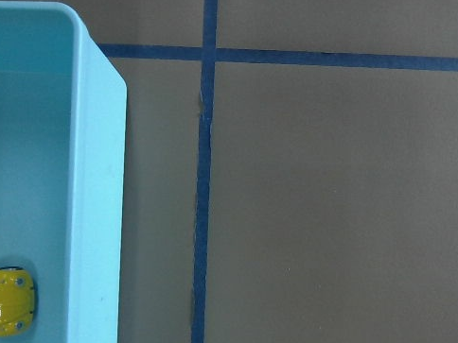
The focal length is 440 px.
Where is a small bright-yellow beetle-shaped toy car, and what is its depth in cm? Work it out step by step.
Pixel: (3, 292)
Endpoints: (3, 268), (3, 335)
Size in the image = 335 - 268 = 67 px
True size ≈ 4.8 cm
Depth = focal length · true size / size in the image = 440 · 4.8 / 67 = 31.5 cm
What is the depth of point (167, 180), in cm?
33.6
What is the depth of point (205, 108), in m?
0.34
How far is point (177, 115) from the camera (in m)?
0.34
